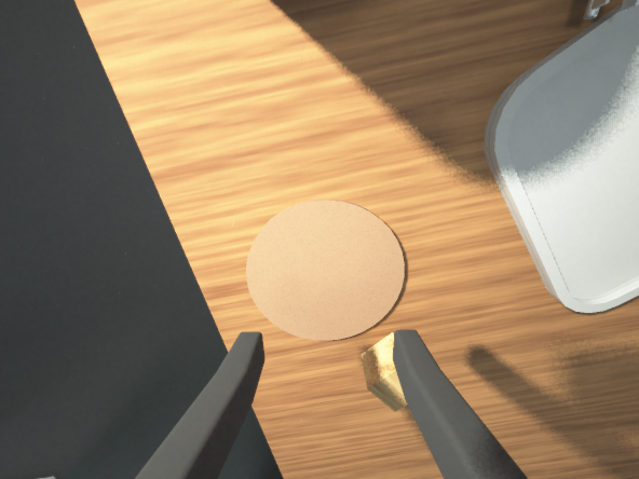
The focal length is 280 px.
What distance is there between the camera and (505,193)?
6.13 inches

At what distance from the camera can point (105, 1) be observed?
5.12 inches

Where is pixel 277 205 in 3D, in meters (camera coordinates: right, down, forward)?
(-0.024, -0.020, 0.163)

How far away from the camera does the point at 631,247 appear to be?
6.68 inches

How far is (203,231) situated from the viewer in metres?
0.169

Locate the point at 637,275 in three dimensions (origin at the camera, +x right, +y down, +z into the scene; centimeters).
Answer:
(21.5, 2.5, 17.7)

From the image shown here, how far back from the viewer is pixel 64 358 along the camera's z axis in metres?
0.973

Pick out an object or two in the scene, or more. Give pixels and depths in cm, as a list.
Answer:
- coaster [325,270]: 17.4 cm
- block [383,373]: 17.5 cm
- tray [595,156]: 15.0 cm

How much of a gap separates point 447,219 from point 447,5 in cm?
10.5

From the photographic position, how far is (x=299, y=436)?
0.237 metres

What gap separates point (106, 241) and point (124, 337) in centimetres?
34.9

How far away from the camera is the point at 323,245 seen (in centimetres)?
16.8

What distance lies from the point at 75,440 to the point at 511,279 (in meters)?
1.659

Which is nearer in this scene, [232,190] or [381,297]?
[232,190]

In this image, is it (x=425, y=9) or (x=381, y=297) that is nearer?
(x=425, y=9)

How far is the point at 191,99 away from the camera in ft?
0.472

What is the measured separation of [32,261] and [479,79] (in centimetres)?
116.7
